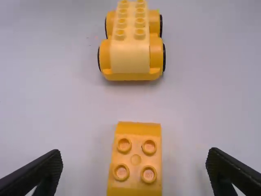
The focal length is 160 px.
(1) How far away from the viewer does the small yellow brick at pixel (135, 159) sit?
Solution: 9.8 cm
(2) What's the depth of pixel (225, 115) in this frame?
Solution: 13.3 cm
(3) Pixel (23, 8) vs pixel (127, 105), which is nearer the lens?
Solution: pixel (127, 105)
(4) Camera distance of pixel (121, 156)?
Solution: 9.9 cm
(5) If I'm looking through this camera, how far away is pixel (81, 162)?
Solution: 12.0 cm
